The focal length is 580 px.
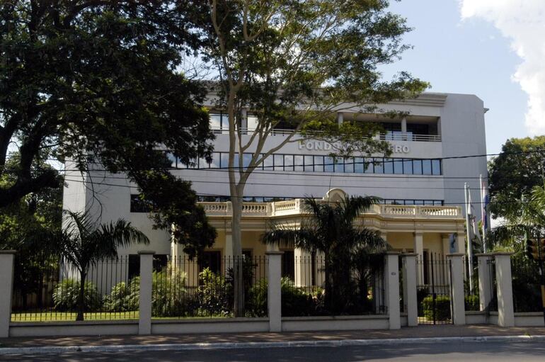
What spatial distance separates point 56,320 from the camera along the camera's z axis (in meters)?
17.4

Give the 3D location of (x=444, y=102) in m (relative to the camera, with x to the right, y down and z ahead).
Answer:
(13.43, -6.15, 45.47)

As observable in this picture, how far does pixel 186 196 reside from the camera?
69.6 feet

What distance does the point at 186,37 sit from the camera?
68.1 feet

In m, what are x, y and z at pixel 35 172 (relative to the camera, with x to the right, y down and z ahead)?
(-9.13, -0.33, 22.42)

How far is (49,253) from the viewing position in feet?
58.7

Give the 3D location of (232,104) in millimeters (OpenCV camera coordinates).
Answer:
(-1495, -2857, 21719)

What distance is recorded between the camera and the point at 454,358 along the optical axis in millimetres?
12609

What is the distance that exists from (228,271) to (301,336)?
187 inches

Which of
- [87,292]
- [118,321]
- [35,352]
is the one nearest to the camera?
[35,352]

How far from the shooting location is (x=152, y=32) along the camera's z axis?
20.1 meters

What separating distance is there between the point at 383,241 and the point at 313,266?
4.73 meters

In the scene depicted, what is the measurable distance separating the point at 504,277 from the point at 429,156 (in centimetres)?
2558

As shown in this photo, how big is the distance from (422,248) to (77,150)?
74.7ft

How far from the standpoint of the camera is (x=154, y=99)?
64.2ft

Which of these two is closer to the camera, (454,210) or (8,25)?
(8,25)

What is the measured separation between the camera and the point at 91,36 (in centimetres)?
1678

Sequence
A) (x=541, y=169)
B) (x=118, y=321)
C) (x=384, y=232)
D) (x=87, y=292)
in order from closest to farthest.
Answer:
1. (x=118, y=321)
2. (x=87, y=292)
3. (x=384, y=232)
4. (x=541, y=169)

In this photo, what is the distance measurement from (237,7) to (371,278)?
1051 centimetres

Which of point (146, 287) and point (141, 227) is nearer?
point (146, 287)

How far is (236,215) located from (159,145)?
3968mm

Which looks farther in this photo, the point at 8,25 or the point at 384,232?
the point at 384,232

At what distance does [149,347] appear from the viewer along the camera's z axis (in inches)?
581
